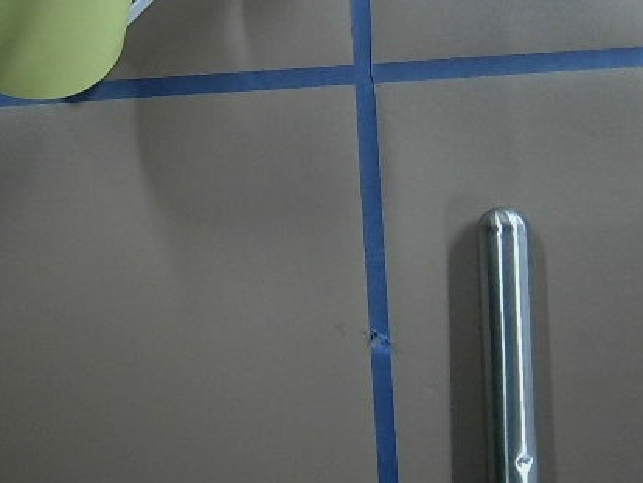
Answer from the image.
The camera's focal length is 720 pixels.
What distance separates point (67, 89) from the camera? A rough figure will do.
259 millimeters
Is point (457, 252) out past 800 millimeters from the camera?
No
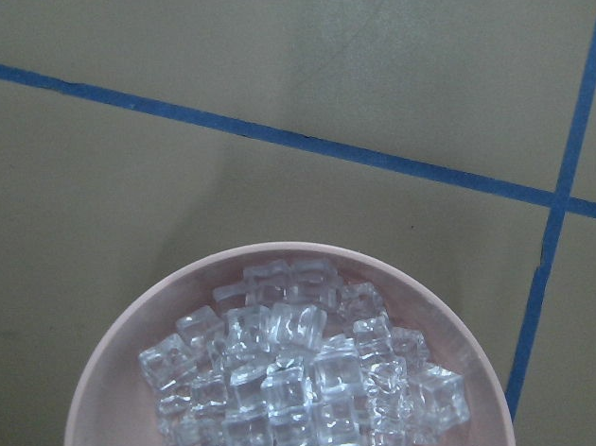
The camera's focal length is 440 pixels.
What distance separates point (3, 193) from the camera? A rough figure will do.
296 millimeters
Is point (473, 197) out past 700 millimeters from the camera?
No
